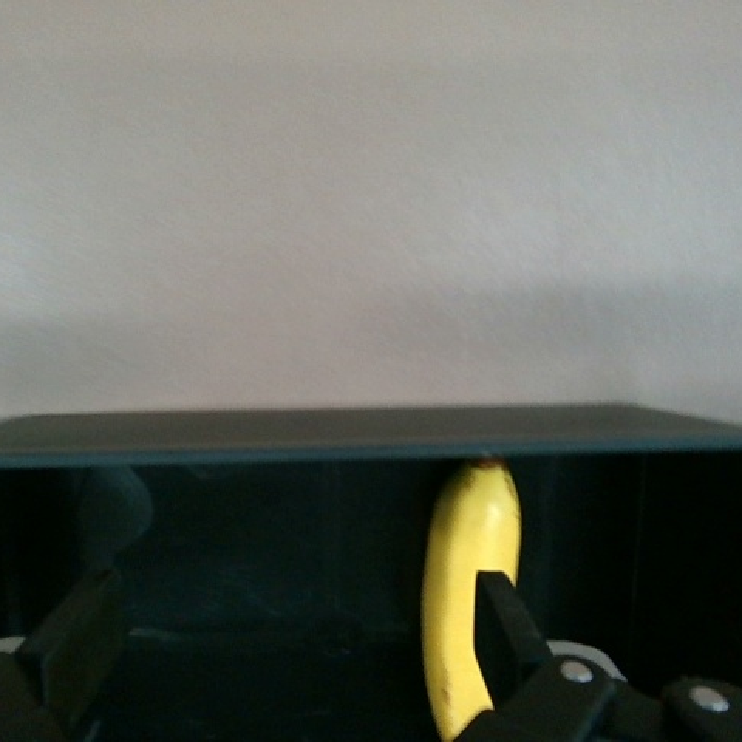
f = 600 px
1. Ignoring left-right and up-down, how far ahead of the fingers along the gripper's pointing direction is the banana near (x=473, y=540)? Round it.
Around 9 cm forward.
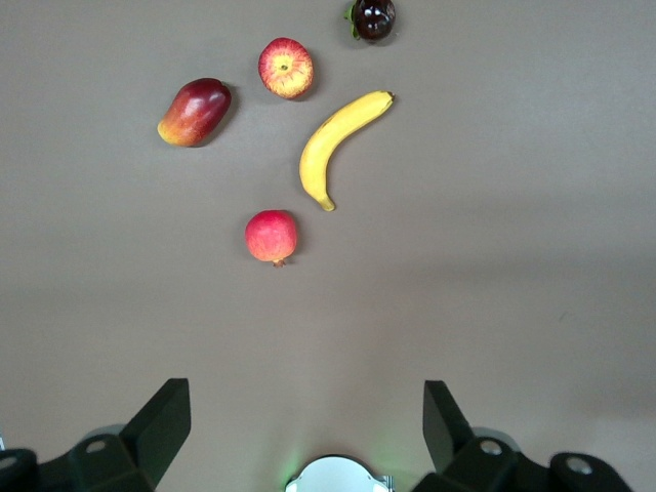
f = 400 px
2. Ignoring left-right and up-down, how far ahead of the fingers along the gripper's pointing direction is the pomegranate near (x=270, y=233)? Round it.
Around 42 cm forward.
